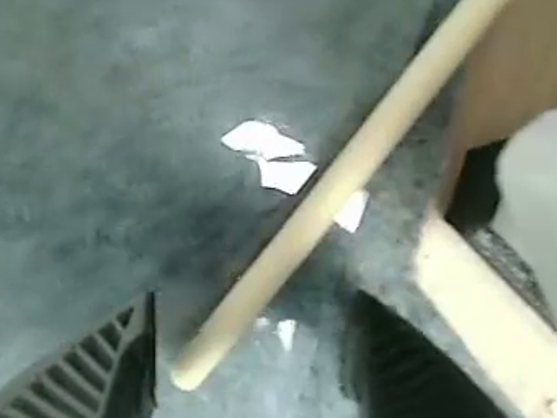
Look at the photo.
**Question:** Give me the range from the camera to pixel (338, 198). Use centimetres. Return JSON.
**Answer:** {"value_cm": 12.3}

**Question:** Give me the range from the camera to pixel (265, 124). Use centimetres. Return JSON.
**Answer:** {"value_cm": 11.9}

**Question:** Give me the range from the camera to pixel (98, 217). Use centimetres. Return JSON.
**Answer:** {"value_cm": 11.8}

